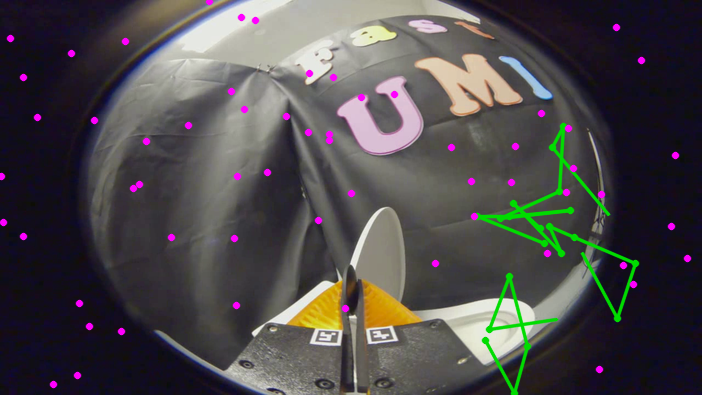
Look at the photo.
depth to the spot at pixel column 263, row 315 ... 36.8 cm
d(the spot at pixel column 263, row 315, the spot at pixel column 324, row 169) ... 64.6 cm
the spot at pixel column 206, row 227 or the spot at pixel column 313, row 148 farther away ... the spot at pixel column 313, row 148
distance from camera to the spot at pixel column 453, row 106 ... 44.3 cm
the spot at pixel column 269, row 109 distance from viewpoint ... 63.4 cm
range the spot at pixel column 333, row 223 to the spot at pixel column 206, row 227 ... 43.9 cm
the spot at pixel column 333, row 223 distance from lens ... 63.8 cm
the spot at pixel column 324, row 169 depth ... 67.1 cm
